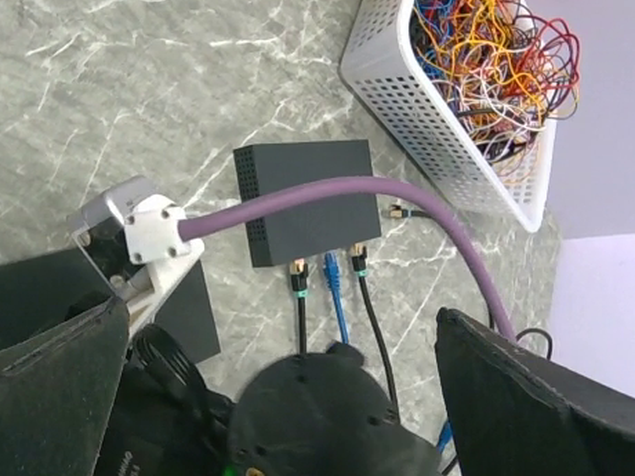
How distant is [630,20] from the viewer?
668mm

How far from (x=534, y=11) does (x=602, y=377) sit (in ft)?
1.95

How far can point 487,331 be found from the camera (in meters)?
0.12

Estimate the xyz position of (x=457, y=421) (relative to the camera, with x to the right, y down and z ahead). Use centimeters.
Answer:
(3.4, 4.4, 12.9)

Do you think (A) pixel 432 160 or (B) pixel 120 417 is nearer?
(B) pixel 120 417

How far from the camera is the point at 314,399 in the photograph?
171 mm

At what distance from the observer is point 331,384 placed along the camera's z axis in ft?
0.57

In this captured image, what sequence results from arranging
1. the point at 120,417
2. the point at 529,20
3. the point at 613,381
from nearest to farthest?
the point at 120,417, the point at 529,20, the point at 613,381

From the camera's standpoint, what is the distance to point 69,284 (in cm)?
31.2

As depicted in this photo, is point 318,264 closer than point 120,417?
No

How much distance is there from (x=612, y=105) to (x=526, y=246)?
25.5cm

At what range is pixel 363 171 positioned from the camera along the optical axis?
1.771 feet

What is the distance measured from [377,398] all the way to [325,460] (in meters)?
0.03

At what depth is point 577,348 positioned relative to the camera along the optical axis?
0.95 metres

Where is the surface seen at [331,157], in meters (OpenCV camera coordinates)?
(0.013, -0.074, 0.503)

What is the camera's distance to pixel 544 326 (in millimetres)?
967

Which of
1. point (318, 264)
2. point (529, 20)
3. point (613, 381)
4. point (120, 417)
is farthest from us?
point (613, 381)

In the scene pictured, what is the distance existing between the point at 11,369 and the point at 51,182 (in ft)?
0.89

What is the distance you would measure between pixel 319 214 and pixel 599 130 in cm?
56.3

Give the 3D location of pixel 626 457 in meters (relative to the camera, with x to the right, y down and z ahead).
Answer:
(0.036, 0.026, 0.063)

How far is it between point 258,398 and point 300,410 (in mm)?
14

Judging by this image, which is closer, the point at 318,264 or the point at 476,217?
the point at 318,264

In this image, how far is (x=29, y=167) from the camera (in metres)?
0.32
